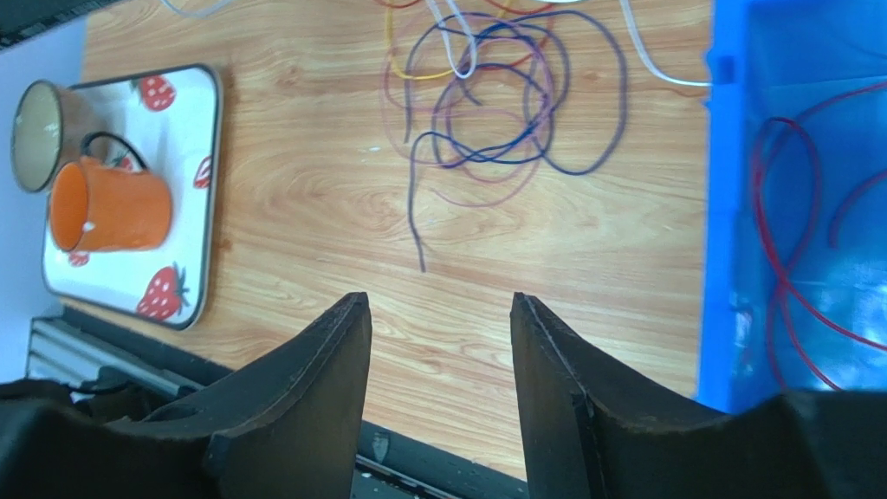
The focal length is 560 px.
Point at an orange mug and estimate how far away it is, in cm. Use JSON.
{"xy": [111, 202], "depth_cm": 53.1}
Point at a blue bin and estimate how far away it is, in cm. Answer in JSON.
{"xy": [853, 17], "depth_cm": 20.5}
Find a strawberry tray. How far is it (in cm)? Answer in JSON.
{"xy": [157, 106], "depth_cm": 61.1}
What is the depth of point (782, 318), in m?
0.282
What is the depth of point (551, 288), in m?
0.355
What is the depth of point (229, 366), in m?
0.531
